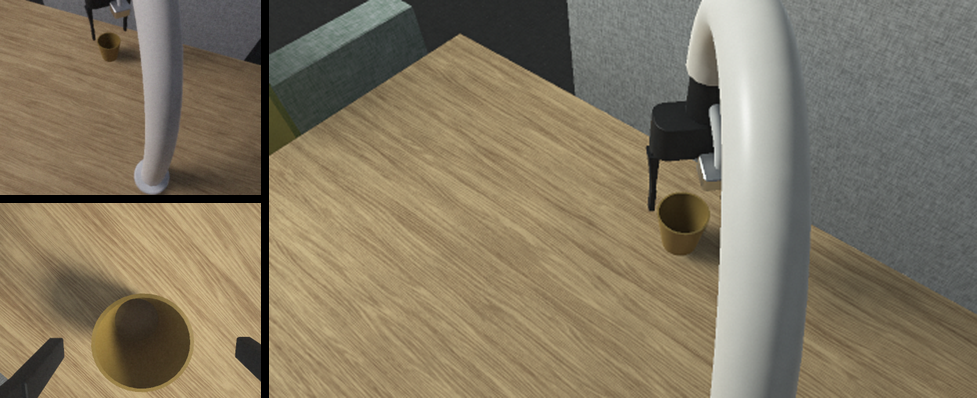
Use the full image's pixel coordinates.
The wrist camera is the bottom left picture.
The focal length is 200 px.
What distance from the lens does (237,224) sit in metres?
0.213

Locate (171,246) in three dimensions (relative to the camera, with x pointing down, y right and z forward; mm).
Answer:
(-58, 44, 214)

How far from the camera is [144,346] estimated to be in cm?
21.3

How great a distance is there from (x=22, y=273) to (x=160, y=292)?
15.2 centimetres

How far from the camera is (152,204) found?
20.6 cm

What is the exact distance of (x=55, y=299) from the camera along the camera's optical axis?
0.219 m

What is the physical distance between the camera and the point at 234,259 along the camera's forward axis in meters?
0.219

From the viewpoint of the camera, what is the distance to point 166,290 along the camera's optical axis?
221 millimetres

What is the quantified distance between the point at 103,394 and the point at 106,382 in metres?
0.017

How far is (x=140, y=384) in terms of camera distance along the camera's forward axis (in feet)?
0.531

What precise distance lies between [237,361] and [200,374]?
0.046 meters

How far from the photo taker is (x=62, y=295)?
0.716 ft

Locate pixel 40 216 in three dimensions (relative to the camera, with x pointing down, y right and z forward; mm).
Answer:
(-89, -94, 204)

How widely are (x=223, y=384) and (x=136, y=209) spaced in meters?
0.225
